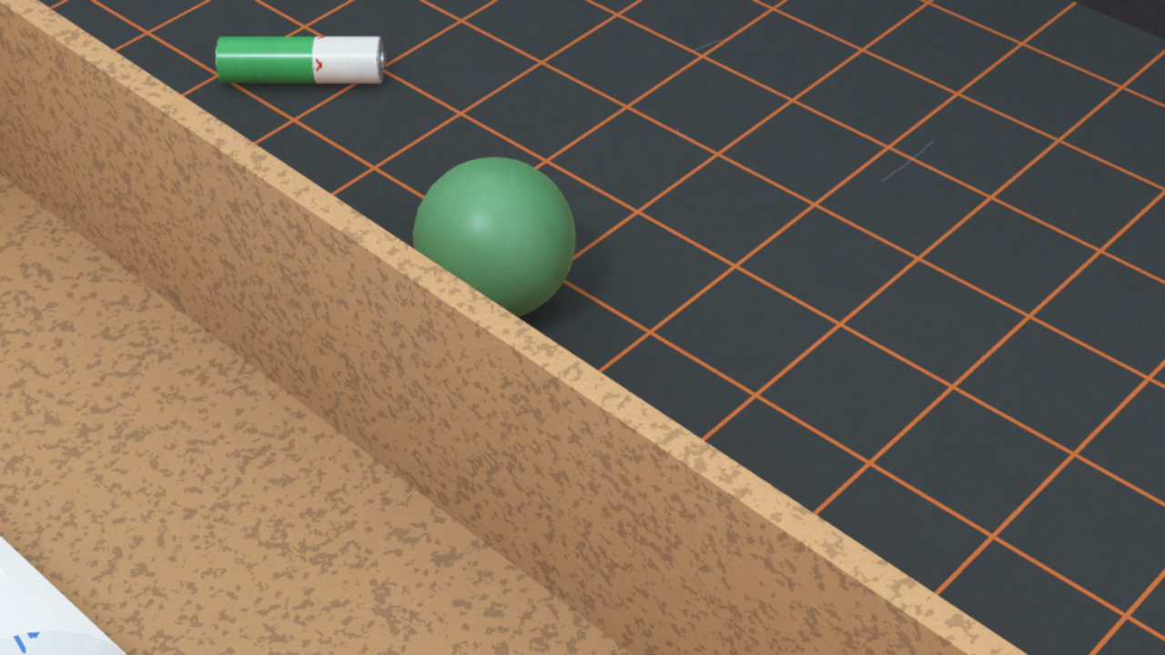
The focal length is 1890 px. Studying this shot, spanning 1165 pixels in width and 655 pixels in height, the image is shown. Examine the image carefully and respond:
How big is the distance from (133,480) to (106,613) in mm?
41

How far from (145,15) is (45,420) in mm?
189

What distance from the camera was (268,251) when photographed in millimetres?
449

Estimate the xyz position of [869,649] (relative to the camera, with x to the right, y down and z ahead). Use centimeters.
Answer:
(5.3, 6.0, 35.1)

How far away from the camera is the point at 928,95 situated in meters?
0.578

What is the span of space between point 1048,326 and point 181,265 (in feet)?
0.749

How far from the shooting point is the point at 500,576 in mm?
438

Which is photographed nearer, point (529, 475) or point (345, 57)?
point (529, 475)

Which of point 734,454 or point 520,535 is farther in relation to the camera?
point 734,454

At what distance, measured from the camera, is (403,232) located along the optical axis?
1.753 feet

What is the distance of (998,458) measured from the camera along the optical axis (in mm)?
466

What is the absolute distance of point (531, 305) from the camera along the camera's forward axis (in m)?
0.491

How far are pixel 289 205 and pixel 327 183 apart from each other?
12.4 cm

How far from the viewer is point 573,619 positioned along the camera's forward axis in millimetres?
428

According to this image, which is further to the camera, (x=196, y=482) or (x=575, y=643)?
(x=196, y=482)

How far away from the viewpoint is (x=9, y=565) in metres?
0.355

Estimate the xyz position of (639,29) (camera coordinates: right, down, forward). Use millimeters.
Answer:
(18, -96, 607)

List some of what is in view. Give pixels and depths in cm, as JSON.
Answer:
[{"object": "battery", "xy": [300, 59], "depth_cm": 57.8}]
